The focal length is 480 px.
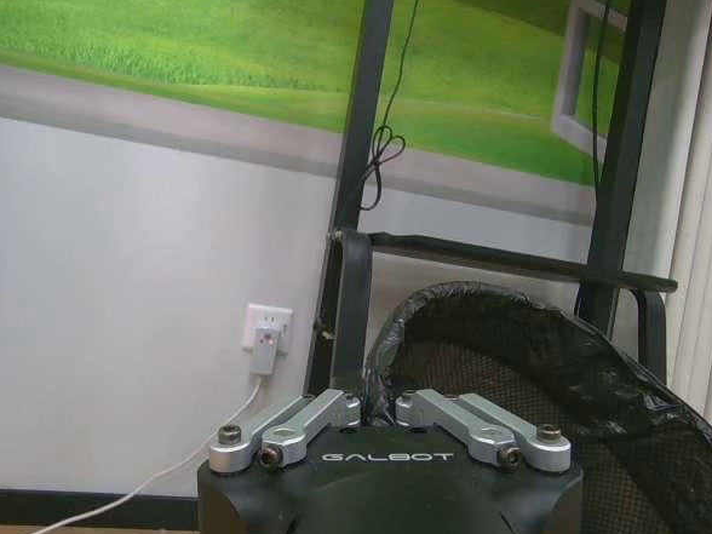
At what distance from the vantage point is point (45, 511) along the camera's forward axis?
808mm

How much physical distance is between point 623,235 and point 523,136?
27.6 cm

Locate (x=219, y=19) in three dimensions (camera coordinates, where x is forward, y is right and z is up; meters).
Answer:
(0.847, -0.243, 0.440)

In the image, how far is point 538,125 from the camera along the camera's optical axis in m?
0.994

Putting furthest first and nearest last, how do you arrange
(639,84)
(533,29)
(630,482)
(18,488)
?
(533,29) > (639,84) > (18,488) > (630,482)

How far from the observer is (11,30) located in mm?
775

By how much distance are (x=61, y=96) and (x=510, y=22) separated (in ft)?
2.800

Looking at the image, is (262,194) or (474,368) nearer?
(474,368)

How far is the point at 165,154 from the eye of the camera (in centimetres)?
83.7

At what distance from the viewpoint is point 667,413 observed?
0.252 metres

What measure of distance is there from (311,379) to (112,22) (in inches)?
27.34

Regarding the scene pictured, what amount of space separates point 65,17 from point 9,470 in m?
0.781

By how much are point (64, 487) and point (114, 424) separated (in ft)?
0.456

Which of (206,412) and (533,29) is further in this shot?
(533,29)

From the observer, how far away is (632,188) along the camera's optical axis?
974 mm

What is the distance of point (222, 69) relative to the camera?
2.793 feet

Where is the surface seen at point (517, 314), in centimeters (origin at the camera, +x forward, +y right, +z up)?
(28.0, 9.5, -2.8)

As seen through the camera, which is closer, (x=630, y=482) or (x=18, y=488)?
(x=630, y=482)

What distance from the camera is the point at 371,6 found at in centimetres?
76.4

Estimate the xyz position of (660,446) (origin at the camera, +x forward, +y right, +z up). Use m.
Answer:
(0.252, 0.162, -0.096)

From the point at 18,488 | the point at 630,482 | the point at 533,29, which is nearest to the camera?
the point at 630,482

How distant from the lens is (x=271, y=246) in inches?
34.87

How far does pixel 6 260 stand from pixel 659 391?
36.51 inches
